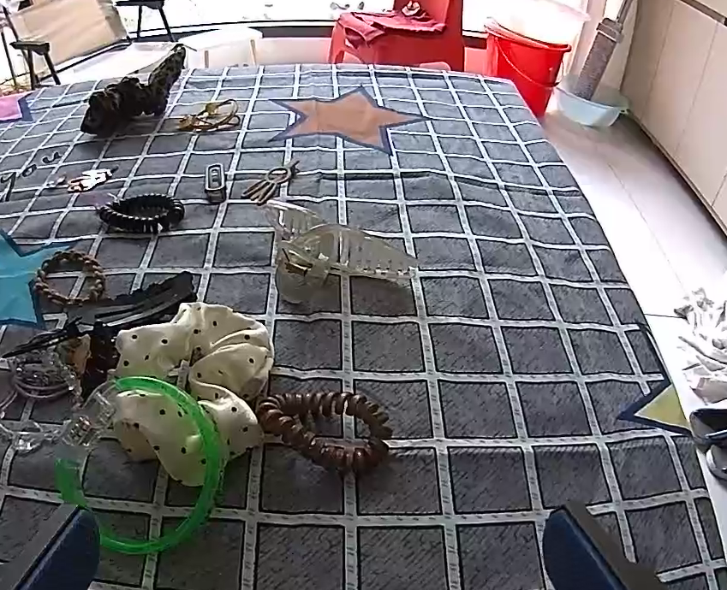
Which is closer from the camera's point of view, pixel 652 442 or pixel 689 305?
pixel 652 442

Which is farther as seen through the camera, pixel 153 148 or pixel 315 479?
pixel 153 148

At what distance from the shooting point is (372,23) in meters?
1.58

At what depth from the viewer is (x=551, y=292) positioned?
1.062 feet

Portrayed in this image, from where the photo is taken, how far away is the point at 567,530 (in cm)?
9.2

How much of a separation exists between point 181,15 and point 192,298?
85.16 inches

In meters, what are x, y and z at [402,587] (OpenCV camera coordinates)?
(0.018, 0.117, 0.190)

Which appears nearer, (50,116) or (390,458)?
(390,458)

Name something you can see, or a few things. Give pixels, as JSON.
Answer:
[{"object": "black coil tie", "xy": [141, 215]}, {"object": "bangle", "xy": [197, 461]}]

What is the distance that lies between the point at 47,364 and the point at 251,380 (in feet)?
0.40

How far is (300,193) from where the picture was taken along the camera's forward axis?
14.96 inches

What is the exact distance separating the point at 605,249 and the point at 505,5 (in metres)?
1.75

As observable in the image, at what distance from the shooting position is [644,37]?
1659 mm

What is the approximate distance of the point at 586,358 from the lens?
28.5 cm

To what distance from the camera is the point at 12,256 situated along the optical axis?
326 mm

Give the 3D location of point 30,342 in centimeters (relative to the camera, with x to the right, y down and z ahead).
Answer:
(-19.3, 2.3, 26.2)

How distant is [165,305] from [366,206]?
15.9 cm

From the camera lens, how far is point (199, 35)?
1.77m
